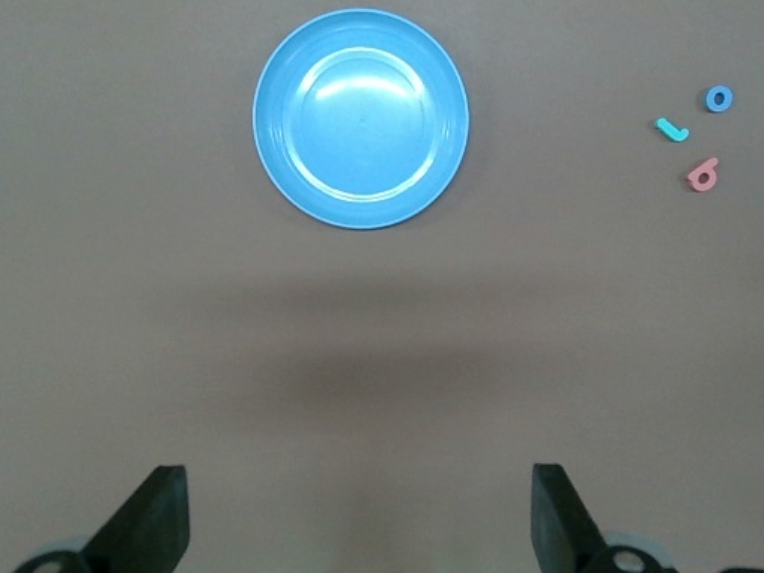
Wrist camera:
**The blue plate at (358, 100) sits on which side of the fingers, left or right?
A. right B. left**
B. left

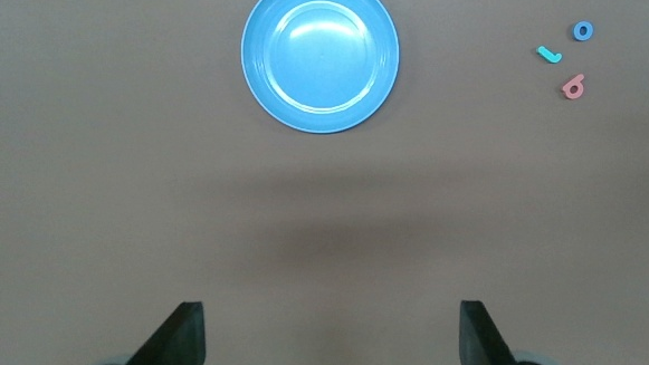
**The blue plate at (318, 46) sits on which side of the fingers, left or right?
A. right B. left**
B. left

